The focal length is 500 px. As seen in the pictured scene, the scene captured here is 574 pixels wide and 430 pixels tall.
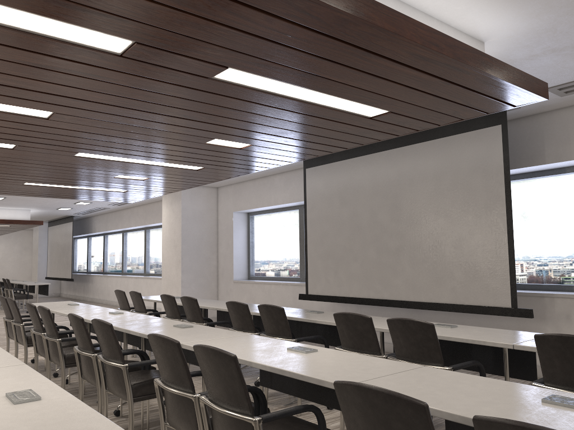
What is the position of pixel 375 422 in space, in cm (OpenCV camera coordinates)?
(28, 65, 157)

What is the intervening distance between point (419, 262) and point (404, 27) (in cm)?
389

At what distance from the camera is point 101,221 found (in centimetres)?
1658

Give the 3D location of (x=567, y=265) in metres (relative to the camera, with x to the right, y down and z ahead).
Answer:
(3.21, 0.57, 5.69)

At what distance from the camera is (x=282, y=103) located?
143 inches

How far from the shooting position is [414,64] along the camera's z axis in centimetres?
292

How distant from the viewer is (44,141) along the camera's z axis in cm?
462

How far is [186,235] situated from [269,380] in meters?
7.18

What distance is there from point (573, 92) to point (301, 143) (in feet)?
8.82

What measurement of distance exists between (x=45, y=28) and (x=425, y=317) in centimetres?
567

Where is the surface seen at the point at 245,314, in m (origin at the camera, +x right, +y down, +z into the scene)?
(-0.40, 0.95, 4.74)

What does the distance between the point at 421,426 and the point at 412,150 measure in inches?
199

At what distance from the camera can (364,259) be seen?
21.9ft

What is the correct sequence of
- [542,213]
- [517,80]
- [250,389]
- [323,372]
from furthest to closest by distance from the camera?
1. [542,213]
2. [517,80]
3. [250,389]
4. [323,372]

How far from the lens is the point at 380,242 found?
648 cm

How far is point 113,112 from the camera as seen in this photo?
3.76 m

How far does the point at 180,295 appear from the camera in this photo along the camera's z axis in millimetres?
10178

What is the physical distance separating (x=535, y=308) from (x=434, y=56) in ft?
12.7

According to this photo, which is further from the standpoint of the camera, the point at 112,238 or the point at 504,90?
the point at 112,238

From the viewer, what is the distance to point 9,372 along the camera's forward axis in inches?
99.2

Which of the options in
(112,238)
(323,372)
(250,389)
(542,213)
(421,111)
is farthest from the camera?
(112,238)

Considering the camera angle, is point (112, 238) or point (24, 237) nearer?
point (112, 238)

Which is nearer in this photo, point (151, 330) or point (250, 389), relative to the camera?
point (250, 389)
